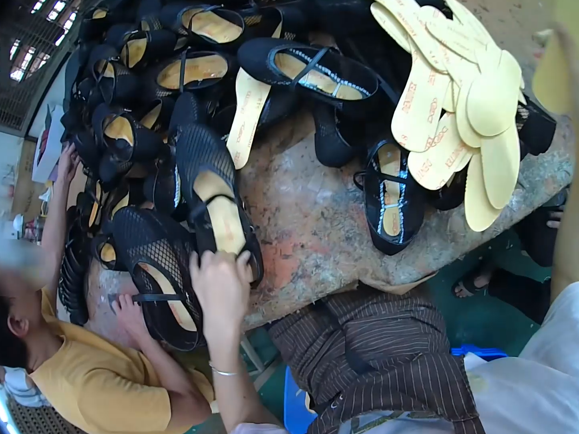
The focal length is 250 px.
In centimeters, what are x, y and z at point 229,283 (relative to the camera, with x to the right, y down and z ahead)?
(-8.1, 8.7, 31.4)

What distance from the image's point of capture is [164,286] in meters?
0.356

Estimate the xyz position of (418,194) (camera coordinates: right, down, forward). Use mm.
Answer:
(203, -37, 352)

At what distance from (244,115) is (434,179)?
31.6 cm

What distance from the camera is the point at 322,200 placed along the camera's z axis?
0.422m

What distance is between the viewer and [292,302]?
43.3cm

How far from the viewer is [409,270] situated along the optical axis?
0.357m

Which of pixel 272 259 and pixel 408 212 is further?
pixel 272 259

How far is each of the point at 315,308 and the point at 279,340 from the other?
11.5 centimetres

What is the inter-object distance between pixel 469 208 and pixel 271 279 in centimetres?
35.0

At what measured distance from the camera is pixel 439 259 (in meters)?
0.345

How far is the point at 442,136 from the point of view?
22.8 cm

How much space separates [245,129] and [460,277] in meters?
1.032

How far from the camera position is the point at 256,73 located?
0.343m

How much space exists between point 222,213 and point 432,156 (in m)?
0.319

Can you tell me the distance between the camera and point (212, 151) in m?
0.350

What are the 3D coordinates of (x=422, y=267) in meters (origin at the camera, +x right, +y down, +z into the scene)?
(0.213, 0.082, 0.352)

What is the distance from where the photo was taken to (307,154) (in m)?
0.437

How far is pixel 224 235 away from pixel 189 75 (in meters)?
0.341

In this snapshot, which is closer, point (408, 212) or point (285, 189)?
point (408, 212)
